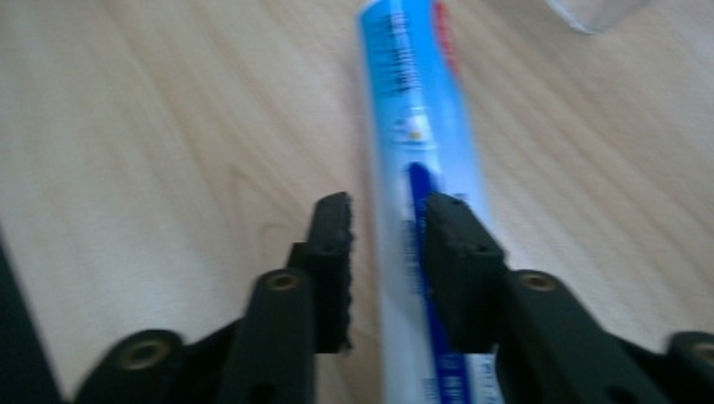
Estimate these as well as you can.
camera range to the spot at pixel 172,39: 18.0 centimetres
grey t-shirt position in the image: No grey t-shirt visible
larger camera distance the spot at pixel 117,143 or the toothpaste tube: The spot at pixel 117,143
